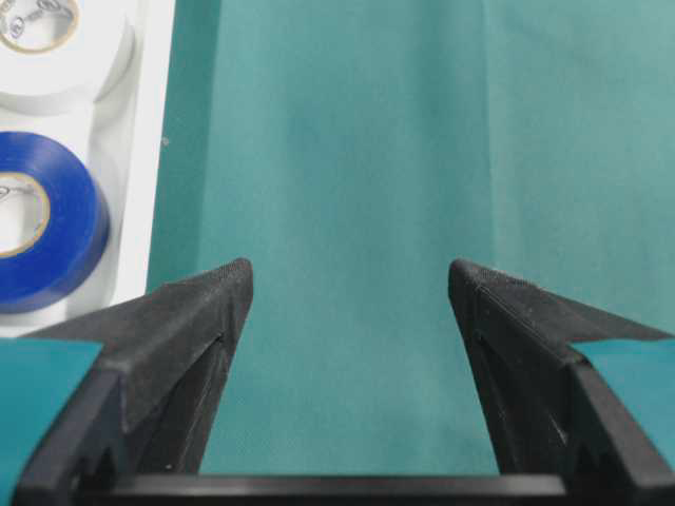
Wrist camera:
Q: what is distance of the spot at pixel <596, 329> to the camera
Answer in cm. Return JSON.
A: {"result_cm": 10.8}
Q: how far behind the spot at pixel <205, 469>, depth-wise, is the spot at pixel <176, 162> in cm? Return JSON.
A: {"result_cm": 4.0}
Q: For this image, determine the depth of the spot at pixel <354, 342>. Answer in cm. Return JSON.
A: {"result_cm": 28.2}
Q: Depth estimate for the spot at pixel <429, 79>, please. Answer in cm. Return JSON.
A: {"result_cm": 32.2}
